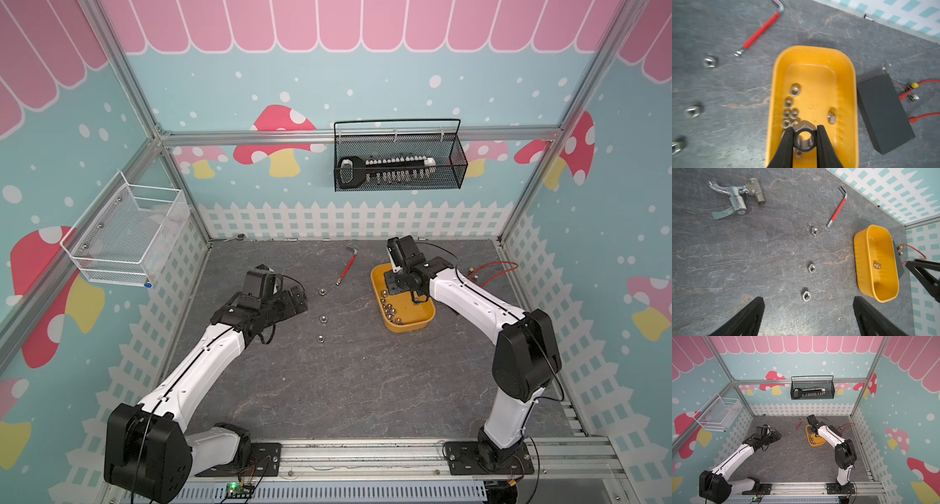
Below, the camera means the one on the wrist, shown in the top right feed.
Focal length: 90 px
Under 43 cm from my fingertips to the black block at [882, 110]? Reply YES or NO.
YES

